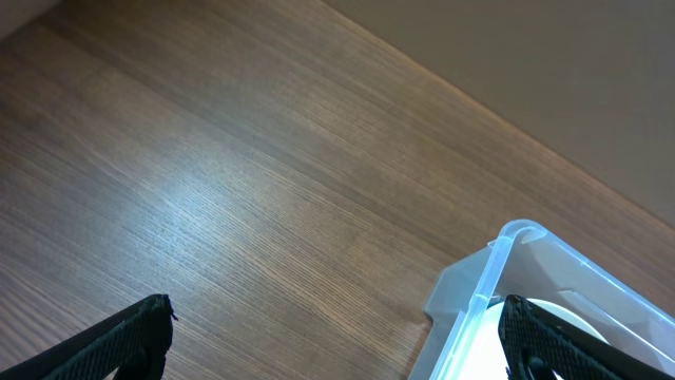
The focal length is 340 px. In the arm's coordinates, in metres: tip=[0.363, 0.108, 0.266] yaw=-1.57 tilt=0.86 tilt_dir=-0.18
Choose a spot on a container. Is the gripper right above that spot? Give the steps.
Container: at (528, 265)
Going straight down, the gripper lands at: (281, 323)
Gap right in the picture: about 0.227 m
Gap up in the picture: about 0.053 m
Picture right, in the arm's axes = (cos(yaw), sin(yaw)) = (cos(-1.57), sin(-1.57)) = (0.001, -1.000)
Picture up, in the arm's axes = (-sin(yaw), cos(yaw)) = (1.000, 0.001)
Move = gap right * picture right + gap up * picture up = 0.227 * (0.001, -1.000) + 0.053 * (1.000, 0.001) = (0.053, -0.227) m
New position = tip + move = (0.363, 0.108) + (0.053, -0.227) = (0.416, -0.119) m
Length of the move = sqrt(0.053^2 + (-0.227)^2) = 0.233 m
Lined up (within 0.02 m)? 0.233 >= 0.02, so no
